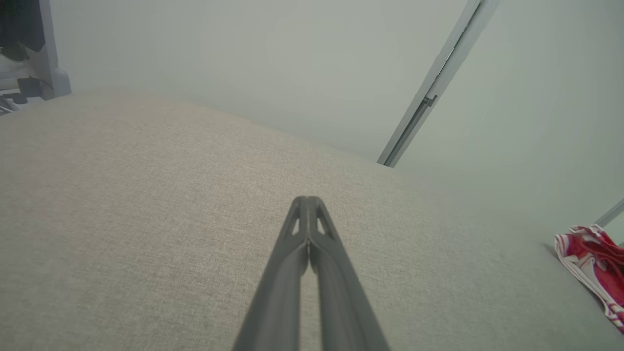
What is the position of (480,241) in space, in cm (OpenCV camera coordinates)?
(24.6, 8.1, 34.2)

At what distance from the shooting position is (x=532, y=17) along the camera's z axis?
56.9 cm

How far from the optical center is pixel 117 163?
0.236 metres

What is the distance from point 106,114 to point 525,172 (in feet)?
3.746

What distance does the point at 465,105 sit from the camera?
69.7cm

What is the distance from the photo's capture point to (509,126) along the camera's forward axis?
72.8 centimetres

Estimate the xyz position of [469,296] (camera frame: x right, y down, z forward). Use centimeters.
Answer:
(16.4, 11.6, 24.4)

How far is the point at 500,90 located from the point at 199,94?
85.1 centimetres

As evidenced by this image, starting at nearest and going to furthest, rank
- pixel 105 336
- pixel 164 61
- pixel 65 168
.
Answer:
1. pixel 105 336
2. pixel 65 168
3. pixel 164 61

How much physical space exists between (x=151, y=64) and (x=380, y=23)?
0.585 metres

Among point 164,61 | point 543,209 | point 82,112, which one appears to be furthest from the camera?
point 543,209

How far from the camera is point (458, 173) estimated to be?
82.3cm

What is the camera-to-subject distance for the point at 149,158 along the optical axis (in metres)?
0.257

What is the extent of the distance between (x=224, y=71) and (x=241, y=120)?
11.42 inches

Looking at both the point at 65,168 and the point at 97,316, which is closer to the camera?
the point at 97,316

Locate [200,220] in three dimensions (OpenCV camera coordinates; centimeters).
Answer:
(-9.8, 3.1, 21.2)

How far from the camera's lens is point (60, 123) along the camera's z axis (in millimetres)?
261

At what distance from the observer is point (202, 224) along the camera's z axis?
20.8 centimetres

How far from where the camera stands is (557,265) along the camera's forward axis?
0.380 m

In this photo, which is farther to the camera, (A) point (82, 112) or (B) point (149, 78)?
(B) point (149, 78)

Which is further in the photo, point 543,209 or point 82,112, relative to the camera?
point 543,209

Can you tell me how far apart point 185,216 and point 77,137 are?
0.168m

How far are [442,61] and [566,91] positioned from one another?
403 millimetres
